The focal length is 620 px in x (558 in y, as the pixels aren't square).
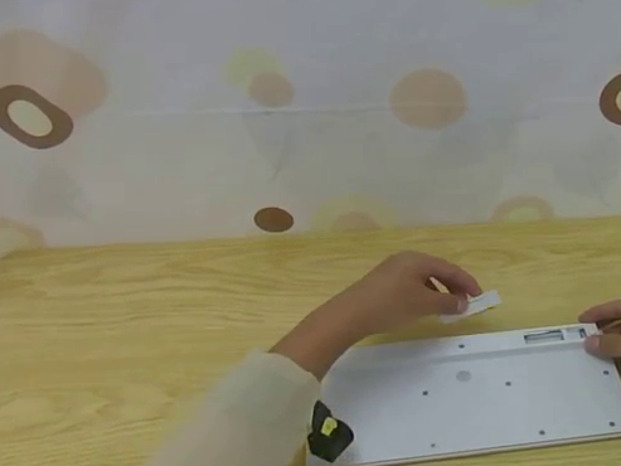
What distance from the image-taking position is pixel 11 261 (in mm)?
807

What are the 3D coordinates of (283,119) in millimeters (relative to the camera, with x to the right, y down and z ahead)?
(-24, -126, 645)

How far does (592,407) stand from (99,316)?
1.672ft

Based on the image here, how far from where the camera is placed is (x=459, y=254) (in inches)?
27.33

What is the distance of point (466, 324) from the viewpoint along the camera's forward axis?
1.954 ft

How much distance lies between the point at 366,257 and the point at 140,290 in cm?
24.4

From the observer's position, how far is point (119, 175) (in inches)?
28.18

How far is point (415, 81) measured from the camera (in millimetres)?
595

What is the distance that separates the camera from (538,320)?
60.2 centimetres

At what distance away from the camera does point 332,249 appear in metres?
0.74

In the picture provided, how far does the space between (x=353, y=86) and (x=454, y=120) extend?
0.11 m

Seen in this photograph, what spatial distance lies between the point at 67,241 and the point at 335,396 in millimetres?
393

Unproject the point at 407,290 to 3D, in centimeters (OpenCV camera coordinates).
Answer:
(8.2, 5.4, 52.5)

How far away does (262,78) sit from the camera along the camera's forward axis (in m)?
0.61

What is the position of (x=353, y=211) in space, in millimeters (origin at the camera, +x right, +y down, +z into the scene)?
(51, -27, 725)

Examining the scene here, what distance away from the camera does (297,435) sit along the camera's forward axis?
1.484 feet
